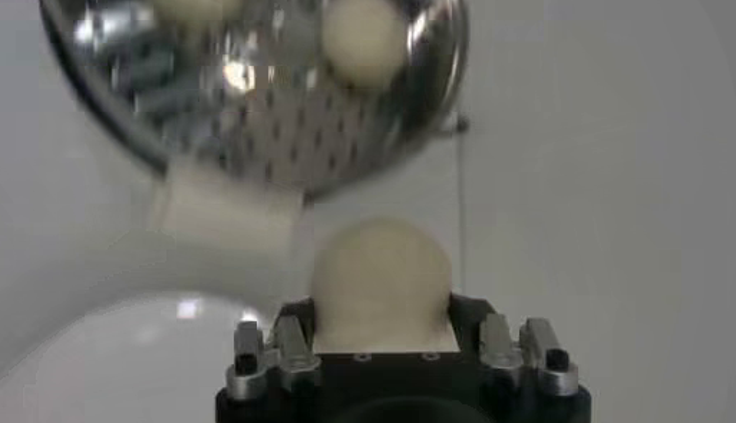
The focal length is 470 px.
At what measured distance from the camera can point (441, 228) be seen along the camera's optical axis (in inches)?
24.26

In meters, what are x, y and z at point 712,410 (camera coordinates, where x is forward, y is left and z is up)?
(0.713, -0.517, -0.299)

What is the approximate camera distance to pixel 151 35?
33.0 centimetres

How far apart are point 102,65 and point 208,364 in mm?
287

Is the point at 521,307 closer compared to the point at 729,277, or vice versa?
the point at 521,307

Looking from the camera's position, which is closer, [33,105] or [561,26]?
[33,105]

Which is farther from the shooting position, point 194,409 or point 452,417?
point 194,409

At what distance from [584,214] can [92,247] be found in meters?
0.624

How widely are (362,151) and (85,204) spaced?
0.258m

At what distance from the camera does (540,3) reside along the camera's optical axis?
714 mm

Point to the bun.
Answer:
(379,278)

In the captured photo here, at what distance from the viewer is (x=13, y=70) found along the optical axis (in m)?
0.411

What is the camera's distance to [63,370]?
0.395 meters

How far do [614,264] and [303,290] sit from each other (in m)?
0.470

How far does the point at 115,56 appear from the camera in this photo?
31.6 cm

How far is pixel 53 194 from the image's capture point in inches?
16.35

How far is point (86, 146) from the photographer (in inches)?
17.00

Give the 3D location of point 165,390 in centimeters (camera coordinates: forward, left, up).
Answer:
(43.7, 18.7, -16.6)
